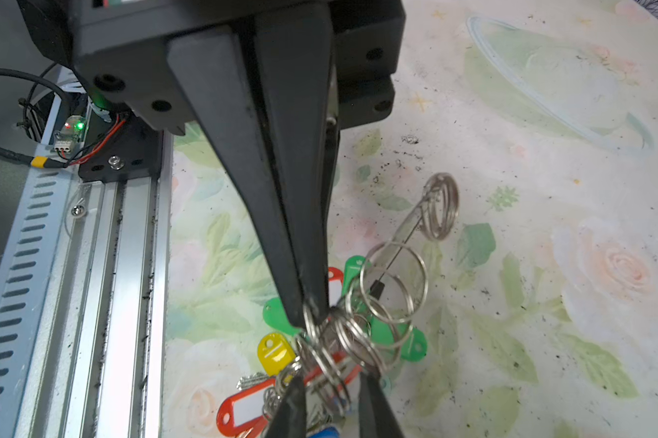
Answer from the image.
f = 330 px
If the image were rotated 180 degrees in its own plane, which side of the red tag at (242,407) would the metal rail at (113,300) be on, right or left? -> right
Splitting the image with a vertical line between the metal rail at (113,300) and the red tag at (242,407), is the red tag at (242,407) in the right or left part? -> right
